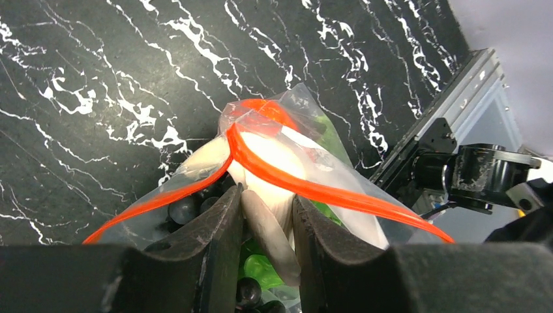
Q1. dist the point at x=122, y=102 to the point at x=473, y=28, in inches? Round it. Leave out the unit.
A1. 23

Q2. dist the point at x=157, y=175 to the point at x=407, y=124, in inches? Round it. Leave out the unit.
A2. 15

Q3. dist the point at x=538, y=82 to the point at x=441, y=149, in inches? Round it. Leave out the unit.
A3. 9

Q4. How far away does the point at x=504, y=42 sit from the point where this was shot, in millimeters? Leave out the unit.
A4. 503

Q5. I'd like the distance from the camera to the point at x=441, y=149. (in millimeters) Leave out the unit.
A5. 485

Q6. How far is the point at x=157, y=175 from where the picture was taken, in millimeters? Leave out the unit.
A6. 298

